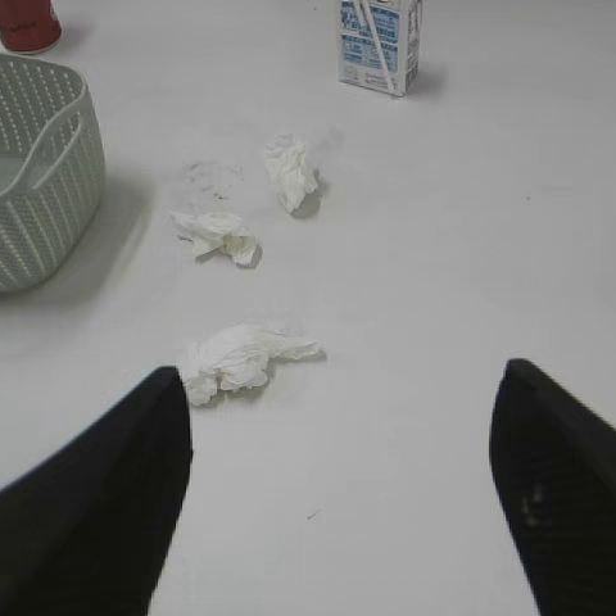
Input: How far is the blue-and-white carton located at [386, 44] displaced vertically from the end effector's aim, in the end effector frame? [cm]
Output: up 3.9
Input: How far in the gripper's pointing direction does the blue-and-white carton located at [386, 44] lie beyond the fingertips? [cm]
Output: 43.7
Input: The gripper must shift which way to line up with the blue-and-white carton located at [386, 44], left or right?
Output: right
